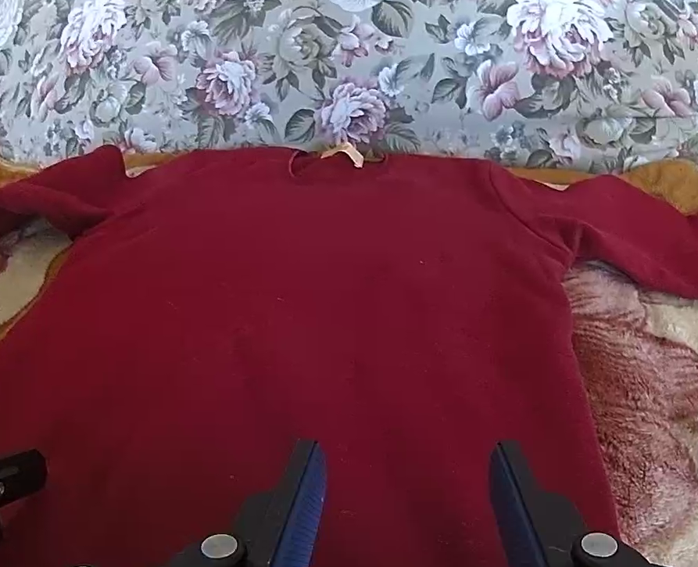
How far from the camera would you say pixel (614, 200) is?
About 34.6 cm.
How far from the camera would you say pixel (581, 108) is?
About 45.2 cm.
How far from the camera would you say pixel (384, 53) is?
About 48.5 cm.
How far from the camera would you say pixel (129, 91) is?
About 54.1 cm.
How far from the camera would you say pixel (480, 146) is?
About 50.0 cm.
